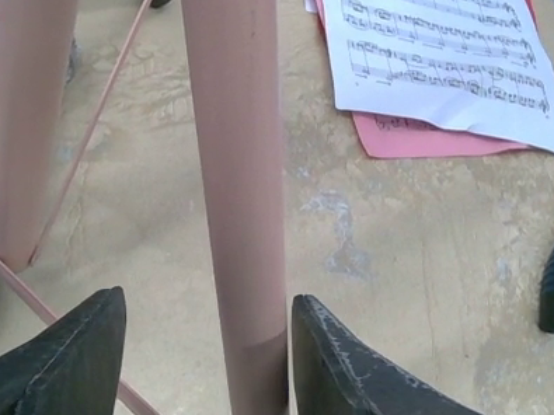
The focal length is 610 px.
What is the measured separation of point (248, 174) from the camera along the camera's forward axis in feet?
0.319

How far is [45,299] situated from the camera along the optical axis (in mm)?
274

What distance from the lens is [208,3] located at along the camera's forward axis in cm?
8.5

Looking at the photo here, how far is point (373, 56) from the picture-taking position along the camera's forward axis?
0.433 meters

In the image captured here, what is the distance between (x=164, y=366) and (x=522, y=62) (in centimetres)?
37.7

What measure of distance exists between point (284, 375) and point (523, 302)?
309mm

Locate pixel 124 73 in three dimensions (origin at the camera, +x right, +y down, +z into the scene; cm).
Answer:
(-9.0, -7.8, 34.8)

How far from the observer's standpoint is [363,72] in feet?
1.381

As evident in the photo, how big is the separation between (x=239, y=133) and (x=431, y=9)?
44.0 centimetres

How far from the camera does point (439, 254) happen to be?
1.263ft

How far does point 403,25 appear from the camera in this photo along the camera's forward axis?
464mm

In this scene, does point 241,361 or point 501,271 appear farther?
point 501,271

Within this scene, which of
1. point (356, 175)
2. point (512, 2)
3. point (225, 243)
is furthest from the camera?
point (512, 2)

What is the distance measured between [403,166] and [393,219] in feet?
0.142

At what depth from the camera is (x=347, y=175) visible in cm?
38.2

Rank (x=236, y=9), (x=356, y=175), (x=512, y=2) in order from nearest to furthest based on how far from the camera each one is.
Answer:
(x=236, y=9)
(x=356, y=175)
(x=512, y=2)

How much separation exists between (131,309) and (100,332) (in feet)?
0.573

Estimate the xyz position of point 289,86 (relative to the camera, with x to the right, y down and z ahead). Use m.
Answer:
(0.008, -0.079, 0.396)

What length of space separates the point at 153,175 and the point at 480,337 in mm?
215

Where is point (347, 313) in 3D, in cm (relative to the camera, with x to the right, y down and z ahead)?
(3.8, 5.8, 33.8)

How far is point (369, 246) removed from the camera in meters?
0.365

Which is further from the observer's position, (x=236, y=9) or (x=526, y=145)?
(x=526, y=145)

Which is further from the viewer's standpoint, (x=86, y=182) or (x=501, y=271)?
(x=501, y=271)
